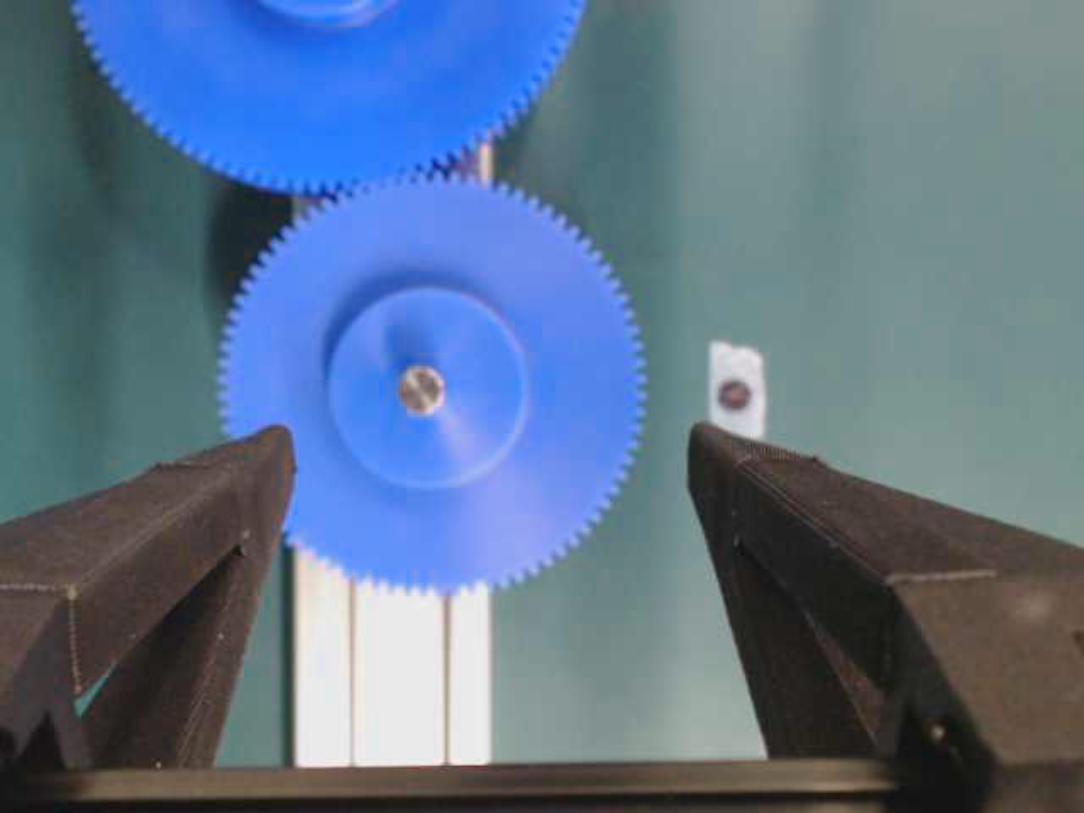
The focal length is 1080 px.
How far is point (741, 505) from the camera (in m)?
0.136
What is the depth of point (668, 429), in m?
0.369
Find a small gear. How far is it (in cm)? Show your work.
Pixel: (437, 337)
Edges: (221, 353), (641, 413)
Span in pixels = sqrt((641 - 221)^2 + (413 - 353)^2) = 424 px
Real span: about 12.4 cm
Depth = focal length * real span / span in pixels = 1080 * 12.4 / 424 = 31.6 cm
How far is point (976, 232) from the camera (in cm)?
36.5
